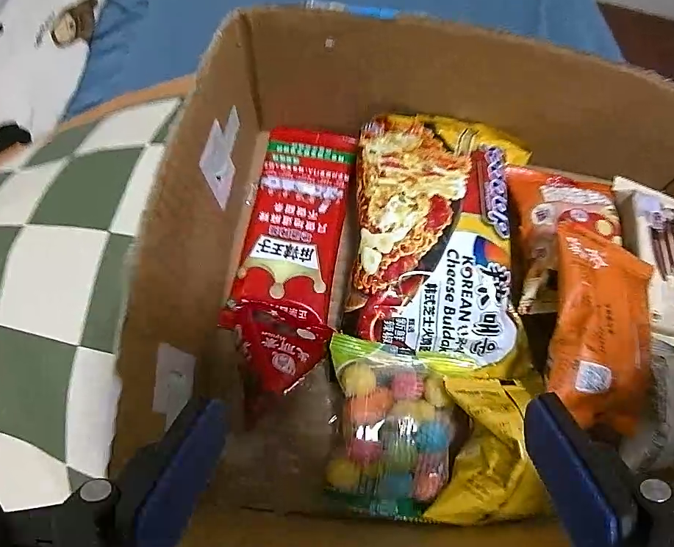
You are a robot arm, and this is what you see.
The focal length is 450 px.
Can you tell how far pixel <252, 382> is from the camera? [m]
0.241 metres
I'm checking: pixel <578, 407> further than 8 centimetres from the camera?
yes
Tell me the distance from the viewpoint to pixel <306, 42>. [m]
0.220 metres
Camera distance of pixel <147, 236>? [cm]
16.3 centimetres
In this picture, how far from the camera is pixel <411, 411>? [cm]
21.3 centimetres
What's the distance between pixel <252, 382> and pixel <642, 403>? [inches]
8.5 inches
